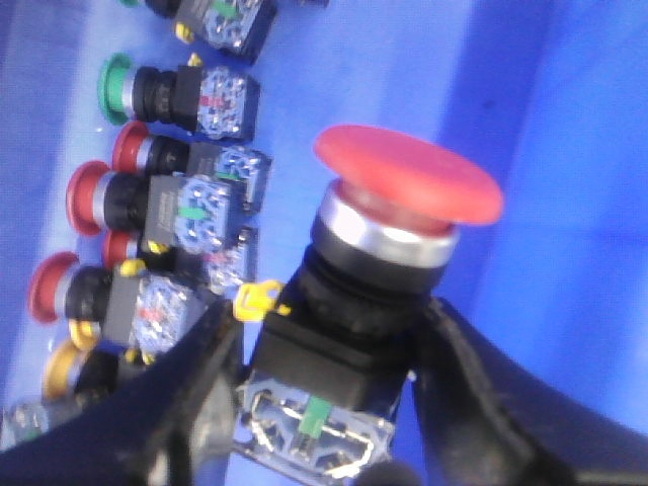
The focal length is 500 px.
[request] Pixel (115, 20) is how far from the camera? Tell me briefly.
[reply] It's roughly 0.288 m from the lens.
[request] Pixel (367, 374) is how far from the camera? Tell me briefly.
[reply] It's roughly 0.101 m from the lens.
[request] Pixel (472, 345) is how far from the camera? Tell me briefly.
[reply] It's roughly 0.093 m from the lens.
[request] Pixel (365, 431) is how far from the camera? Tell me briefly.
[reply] It's roughly 0.105 m from the lens.
